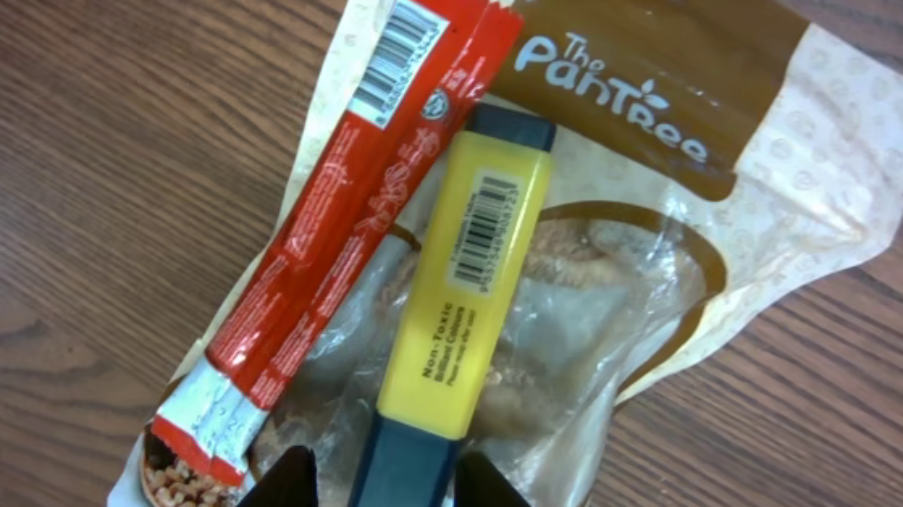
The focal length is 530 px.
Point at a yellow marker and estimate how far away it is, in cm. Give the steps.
Pixel: (498, 175)
Endpoints: (404, 314), (496, 340)
Apparent size = sqrt((496 - 404)**2 + (340 - 314)**2) = 96 px
Physical size ~ 2.3 cm
Distance = focal length * physical size / apparent size = 530 * 2.3 / 96 = 12.7 cm
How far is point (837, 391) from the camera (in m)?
0.151
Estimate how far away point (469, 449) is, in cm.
13.7
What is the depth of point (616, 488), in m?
0.167
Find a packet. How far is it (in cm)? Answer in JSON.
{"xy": [730, 186], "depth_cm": 12.8}
